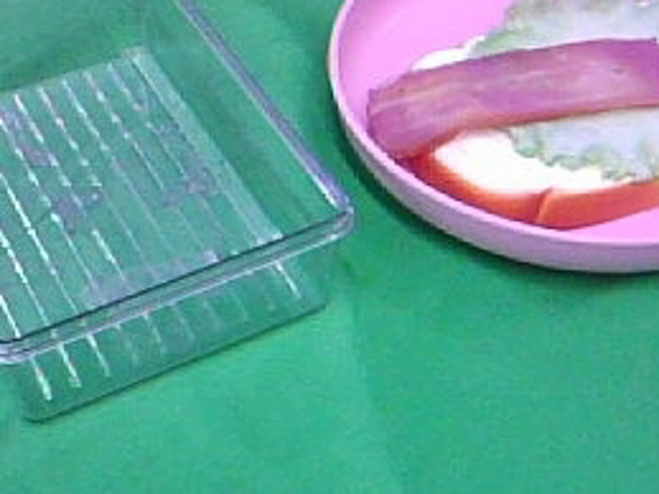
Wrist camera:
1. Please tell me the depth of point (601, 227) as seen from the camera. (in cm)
49.4 cm, roughly.
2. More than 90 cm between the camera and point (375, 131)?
no
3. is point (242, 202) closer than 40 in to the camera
yes
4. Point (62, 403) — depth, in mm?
Approximately 430 mm.
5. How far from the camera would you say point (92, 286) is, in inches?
18.6 in from the camera.
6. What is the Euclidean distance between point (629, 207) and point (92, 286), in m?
Around 0.209 m.
